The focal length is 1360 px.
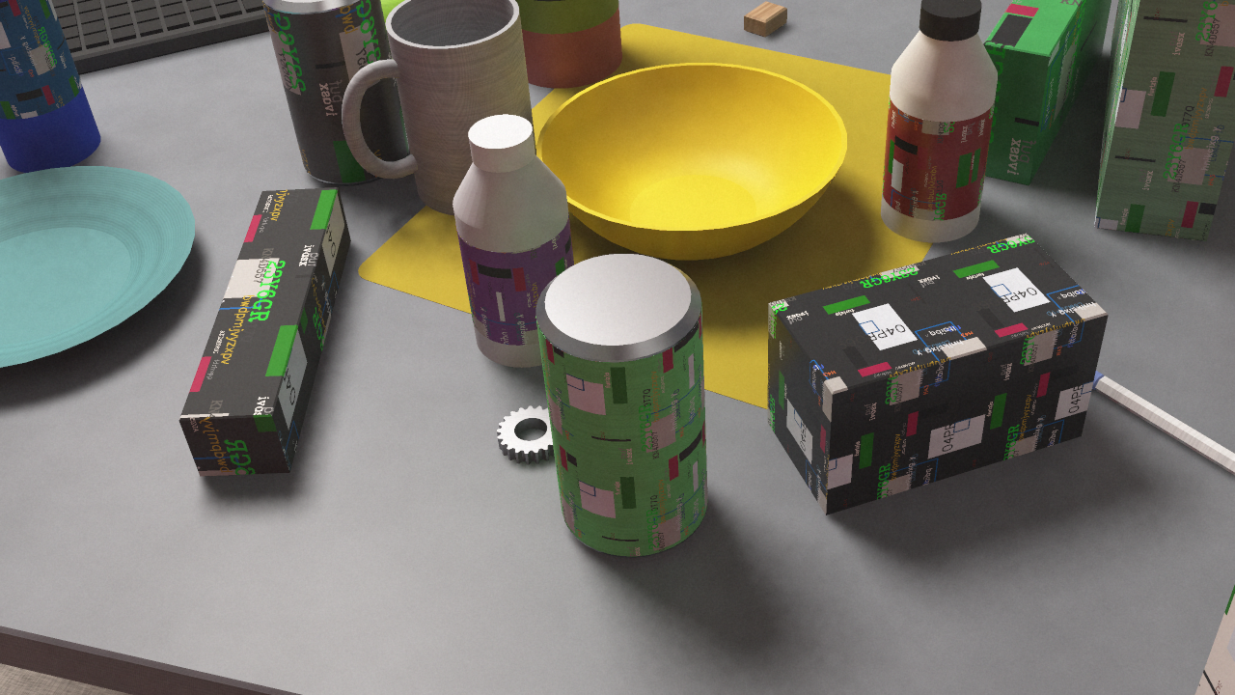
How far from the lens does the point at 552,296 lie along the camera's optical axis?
54.1 centimetres

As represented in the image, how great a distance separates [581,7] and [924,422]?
1.340 feet

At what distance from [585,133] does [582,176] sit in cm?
2.9

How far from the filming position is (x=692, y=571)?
1.924 feet

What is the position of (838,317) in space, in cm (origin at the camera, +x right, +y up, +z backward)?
(9.7, 1.3, -59.3)

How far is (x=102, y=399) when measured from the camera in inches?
27.46

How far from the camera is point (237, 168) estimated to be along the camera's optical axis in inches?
33.73

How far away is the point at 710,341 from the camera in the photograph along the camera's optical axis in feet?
2.299

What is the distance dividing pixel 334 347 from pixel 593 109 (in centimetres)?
21.4

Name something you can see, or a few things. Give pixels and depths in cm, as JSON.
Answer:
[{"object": "bowl", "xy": [693, 157], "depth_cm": 81.8}, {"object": "block", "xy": [765, 18], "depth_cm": 93.4}]

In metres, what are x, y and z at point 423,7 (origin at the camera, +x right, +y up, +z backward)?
(-0.112, 0.196, -0.783)

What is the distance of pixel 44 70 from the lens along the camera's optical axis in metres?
0.831

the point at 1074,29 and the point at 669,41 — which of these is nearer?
the point at 1074,29

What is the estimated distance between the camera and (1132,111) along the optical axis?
70.2 centimetres

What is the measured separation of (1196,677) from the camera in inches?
20.89

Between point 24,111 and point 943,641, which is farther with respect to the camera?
point 24,111

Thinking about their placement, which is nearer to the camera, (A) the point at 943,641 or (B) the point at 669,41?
(A) the point at 943,641

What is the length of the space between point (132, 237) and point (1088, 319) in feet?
1.745
